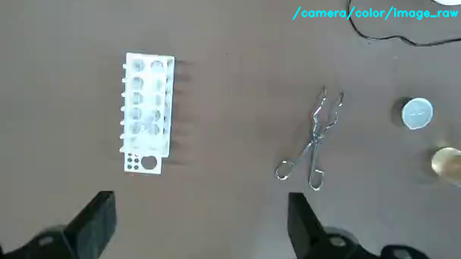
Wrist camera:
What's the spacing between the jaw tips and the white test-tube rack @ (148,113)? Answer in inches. About 15.9 in.
